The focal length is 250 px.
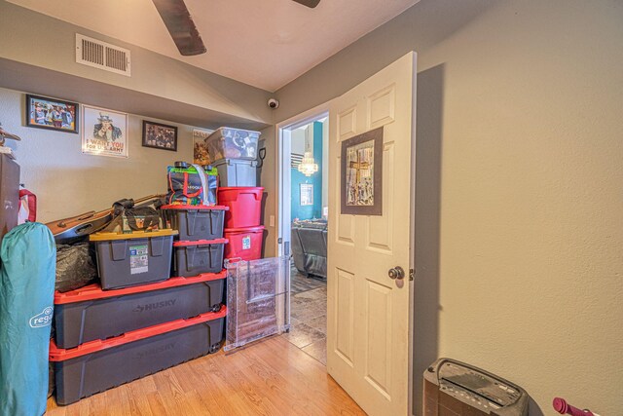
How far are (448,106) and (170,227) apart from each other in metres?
2.21

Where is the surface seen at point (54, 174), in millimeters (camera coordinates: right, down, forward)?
(-2123, -273, 2082)

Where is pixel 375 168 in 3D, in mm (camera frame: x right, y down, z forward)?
(387, -242, 1531)

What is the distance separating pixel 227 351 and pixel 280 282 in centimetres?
76

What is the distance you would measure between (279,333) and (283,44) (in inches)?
104

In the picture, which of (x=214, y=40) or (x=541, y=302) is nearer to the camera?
(x=541, y=302)

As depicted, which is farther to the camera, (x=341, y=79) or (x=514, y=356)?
(x=341, y=79)

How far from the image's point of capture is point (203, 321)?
7.08ft

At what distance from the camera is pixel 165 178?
2639 millimetres

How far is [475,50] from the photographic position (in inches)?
51.0

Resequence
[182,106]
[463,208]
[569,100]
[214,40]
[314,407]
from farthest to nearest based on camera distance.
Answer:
[182,106], [214,40], [314,407], [463,208], [569,100]

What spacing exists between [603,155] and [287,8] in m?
1.76

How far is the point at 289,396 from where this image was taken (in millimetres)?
1726

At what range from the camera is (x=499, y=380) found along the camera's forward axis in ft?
3.76

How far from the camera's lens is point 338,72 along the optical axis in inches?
81.8

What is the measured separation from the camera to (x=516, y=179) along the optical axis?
1.16 metres

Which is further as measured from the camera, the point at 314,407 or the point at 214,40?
the point at 214,40

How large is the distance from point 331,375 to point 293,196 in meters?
5.69

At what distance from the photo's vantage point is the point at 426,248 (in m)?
1.50

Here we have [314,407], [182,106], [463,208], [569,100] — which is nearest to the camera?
[569,100]

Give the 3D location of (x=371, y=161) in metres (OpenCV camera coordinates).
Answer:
(0.37, -0.29, 1.56)

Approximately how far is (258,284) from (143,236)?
42.6 inches

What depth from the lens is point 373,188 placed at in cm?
155
